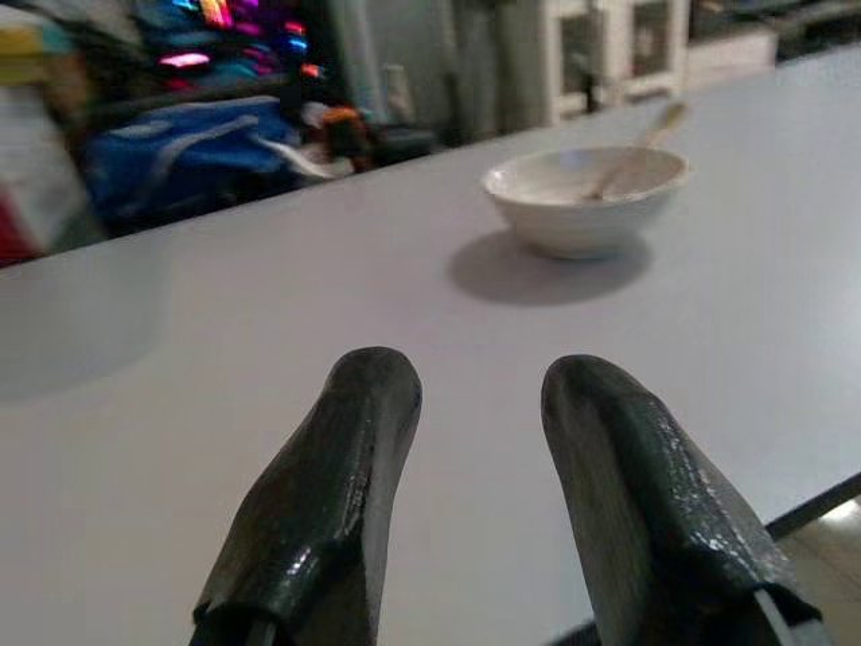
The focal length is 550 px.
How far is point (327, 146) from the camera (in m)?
0.87
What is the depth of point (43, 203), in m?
0.78
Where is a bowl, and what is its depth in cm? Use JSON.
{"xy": [540, 191], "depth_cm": 49.1}
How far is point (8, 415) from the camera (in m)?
0.38
